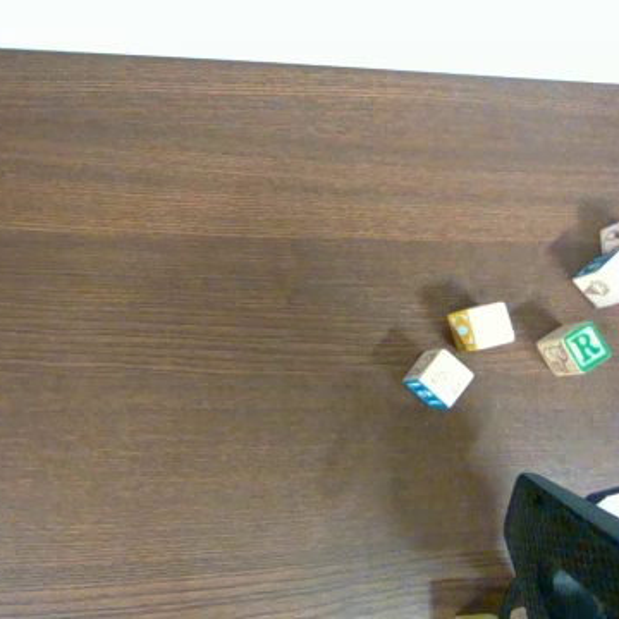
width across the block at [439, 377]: 4 cm
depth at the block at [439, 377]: 39 cm
